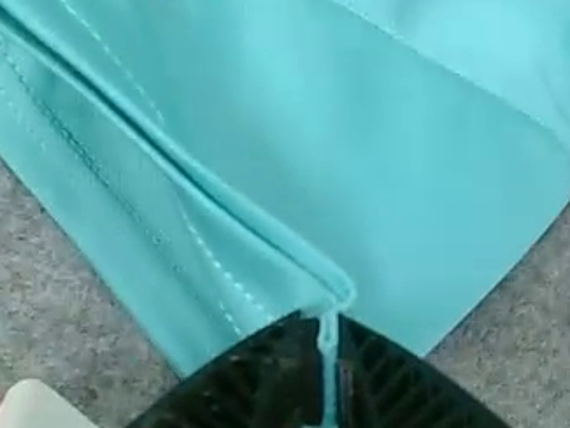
1. Say which is nearer to the lens: the spot at x=88, y=100 or the spot at x=444, y=269.
spot at x=88, y=100
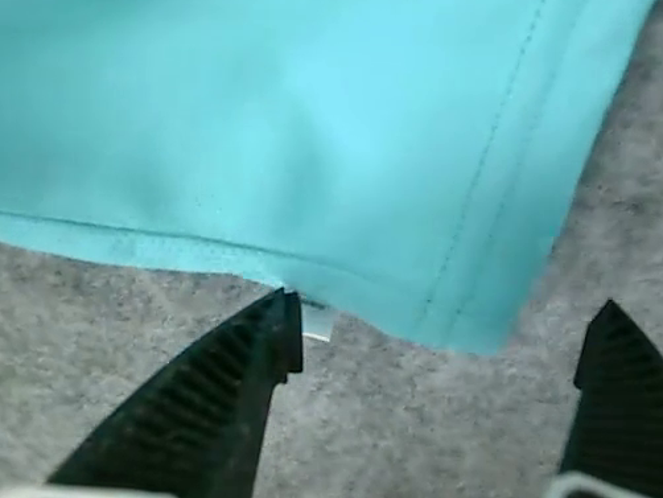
2. Say which is nearer to the lens: the spot at x=120, y=197 or the spot at x=396, y=338.
spot at x=120, y=197
